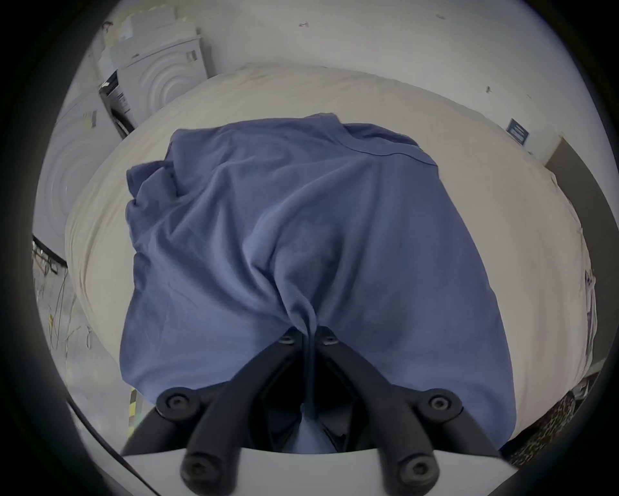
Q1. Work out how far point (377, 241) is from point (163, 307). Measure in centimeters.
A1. 21.7 centimeters

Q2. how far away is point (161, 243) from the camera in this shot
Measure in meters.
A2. 0.141 meters

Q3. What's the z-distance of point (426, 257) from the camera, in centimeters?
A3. 14.4 centimeters

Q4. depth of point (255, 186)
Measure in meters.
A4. 0.163 meters

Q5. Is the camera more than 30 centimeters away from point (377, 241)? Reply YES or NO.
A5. NO

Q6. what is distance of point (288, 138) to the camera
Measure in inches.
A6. 7.6 inches

